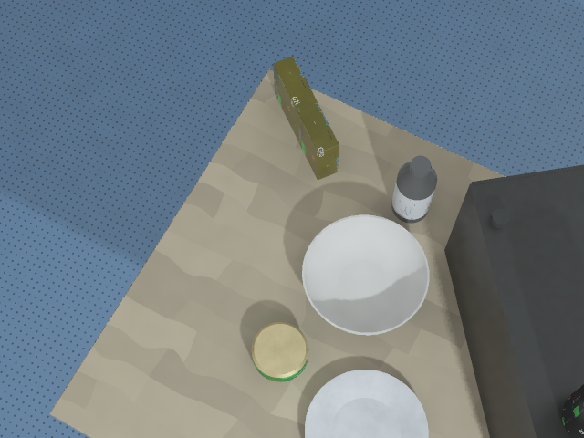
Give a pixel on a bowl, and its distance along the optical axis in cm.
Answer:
[365,275], 143.4 cm

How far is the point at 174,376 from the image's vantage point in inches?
54.29

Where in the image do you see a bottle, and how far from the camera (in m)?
(414, 190), 1.371 m

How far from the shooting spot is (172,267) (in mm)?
1447

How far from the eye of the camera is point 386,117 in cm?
239.2

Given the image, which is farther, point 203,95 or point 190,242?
point 203,95

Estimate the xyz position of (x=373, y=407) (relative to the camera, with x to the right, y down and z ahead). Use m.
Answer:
(0.120, 0.278, 1.353)

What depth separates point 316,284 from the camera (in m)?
1.41

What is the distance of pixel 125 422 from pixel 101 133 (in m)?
1.18

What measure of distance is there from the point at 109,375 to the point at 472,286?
0.55 m

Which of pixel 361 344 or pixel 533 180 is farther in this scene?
pixel 361 344

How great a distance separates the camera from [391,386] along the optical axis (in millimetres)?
1353

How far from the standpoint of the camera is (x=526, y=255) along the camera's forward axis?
1188mm

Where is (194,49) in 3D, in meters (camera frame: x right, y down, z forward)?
(-0.263, -0.457, 2.481)

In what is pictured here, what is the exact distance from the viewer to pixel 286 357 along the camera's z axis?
53.25 inches

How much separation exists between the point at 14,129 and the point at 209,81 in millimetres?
523

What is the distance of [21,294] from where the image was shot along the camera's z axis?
7.260ft

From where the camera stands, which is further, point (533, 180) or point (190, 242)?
point (190, 242)

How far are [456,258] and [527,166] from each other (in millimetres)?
1036
